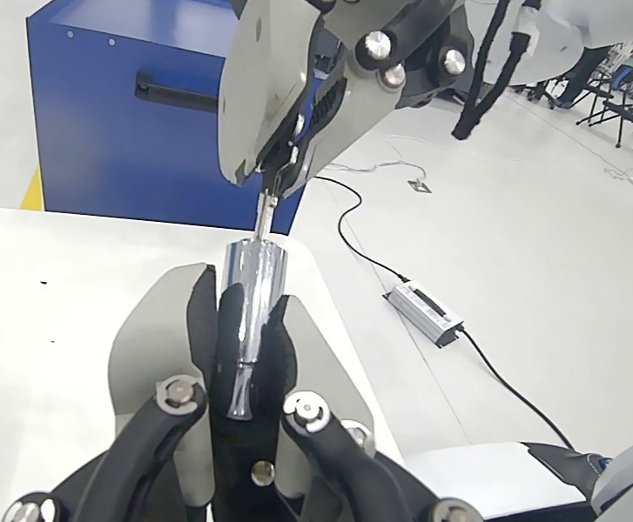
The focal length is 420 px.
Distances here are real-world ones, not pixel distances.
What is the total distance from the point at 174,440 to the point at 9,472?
309mm

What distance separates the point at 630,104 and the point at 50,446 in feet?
24.710

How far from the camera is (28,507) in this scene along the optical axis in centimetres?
5.8

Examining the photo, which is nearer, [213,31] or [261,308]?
[261,308]

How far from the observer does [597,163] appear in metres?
4.628

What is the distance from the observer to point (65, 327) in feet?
1.284

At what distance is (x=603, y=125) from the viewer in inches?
238.27

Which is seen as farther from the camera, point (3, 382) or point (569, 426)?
point (569, 426)

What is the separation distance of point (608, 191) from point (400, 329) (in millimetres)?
3305

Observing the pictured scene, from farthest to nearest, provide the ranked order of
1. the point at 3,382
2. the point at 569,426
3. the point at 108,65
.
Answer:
1. the point at 569,426
2. the point at 108,65
3. the point at 3,382

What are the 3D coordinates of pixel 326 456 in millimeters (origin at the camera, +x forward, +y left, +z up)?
(76, -2, -37)

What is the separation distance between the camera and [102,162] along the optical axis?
575mm

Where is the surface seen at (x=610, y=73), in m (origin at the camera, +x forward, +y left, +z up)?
(6.030, -3.771, 2.404)

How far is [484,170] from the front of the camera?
3334mm

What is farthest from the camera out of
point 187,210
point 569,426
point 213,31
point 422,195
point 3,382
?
point 422,195

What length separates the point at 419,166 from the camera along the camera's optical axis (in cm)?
298.4

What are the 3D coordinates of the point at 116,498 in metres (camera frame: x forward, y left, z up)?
(0.061, 0.033, -0.040)

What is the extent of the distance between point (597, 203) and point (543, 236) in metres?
1.216

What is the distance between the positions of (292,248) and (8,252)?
38.5 cm

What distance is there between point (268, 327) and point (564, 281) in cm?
261.7

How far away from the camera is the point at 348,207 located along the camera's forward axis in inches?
87.47

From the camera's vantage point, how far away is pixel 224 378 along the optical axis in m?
0.106
